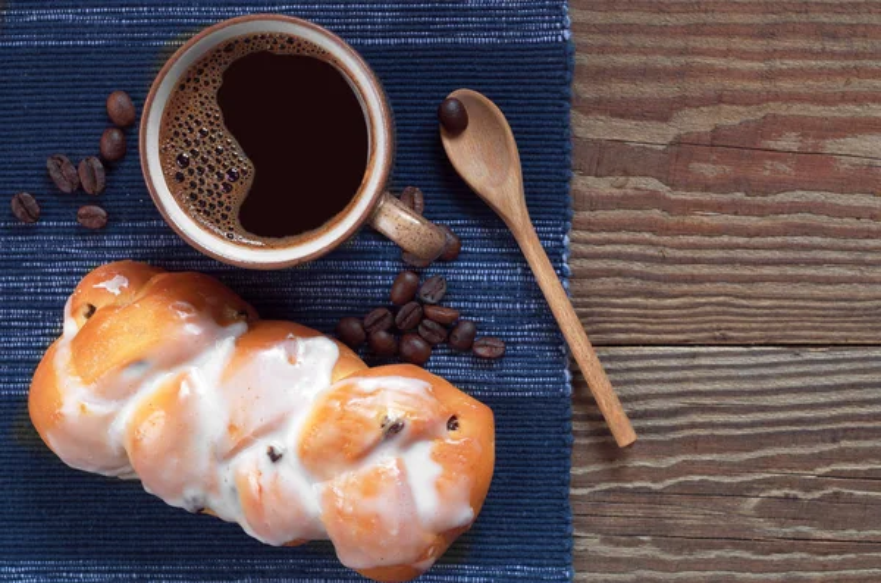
1. Roughly how long would you say the wooden spoon at (505, 196) is, in inches? Format: JSON
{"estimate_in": 5.3}
2. How broad is the white ceramic cup at (334, 226), in inches? Format: JSON
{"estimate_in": 3.0}
3. length the spoon handle at (576, 334) please
Use inches. Format: JSON
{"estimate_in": 3.3}
4. Looking at this photo, what's the depth of the white ceramic cup at (334, 226), in inches? Format: JSON
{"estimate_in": 16.6}
